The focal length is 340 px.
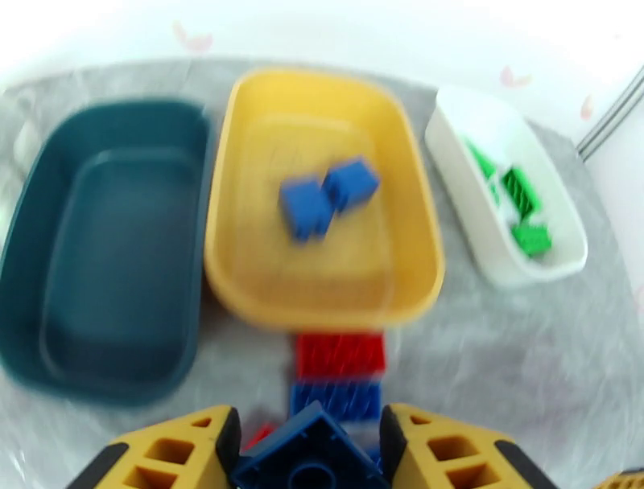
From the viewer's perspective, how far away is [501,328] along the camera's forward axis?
0.292 m

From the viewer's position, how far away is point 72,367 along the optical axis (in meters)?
0.197

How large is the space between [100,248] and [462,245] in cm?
34.3

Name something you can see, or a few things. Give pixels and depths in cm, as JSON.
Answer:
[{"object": "white tray", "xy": [475, 217], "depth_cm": 30.1}, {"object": "blue lego", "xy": [310, 458], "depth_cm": 7.8}, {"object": "teal tray", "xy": [105, 240], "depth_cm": 24.8}, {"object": "yellow tray", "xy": [241, 265], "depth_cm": 26.4}]

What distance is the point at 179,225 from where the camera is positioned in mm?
268

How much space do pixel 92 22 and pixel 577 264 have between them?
0.651m

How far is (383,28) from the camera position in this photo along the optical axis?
361 millimetres

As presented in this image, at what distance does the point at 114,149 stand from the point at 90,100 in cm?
13.1

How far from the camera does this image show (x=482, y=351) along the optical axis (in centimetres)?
27.7

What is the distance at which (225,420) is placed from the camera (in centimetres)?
7.8

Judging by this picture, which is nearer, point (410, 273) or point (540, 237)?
point (410, 273)

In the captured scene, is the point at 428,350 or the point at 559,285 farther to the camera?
the point at 559,285

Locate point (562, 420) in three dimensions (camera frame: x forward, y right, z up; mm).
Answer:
(258, 283, -190)

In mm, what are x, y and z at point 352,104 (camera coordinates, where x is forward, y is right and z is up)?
(325, 42, 152)

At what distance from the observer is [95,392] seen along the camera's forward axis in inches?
7.68

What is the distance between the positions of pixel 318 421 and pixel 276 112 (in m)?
0.316

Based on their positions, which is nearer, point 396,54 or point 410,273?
point 410,273

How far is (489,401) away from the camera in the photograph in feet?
0.841
